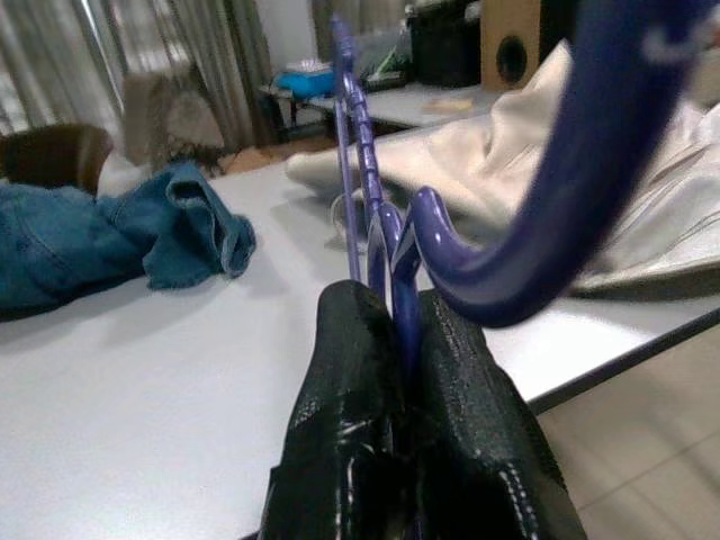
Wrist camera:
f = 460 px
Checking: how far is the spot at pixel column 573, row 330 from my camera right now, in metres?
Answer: 0.309 metres
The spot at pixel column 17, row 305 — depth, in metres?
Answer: 0.417 metres
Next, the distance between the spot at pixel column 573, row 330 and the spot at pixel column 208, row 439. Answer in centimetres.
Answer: 24.3 centimetres
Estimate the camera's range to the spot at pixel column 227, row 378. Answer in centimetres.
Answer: 31.1 centimetres
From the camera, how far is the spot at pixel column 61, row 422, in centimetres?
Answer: 29.3 centimetres
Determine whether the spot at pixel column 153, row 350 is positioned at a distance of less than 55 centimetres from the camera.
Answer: Yes
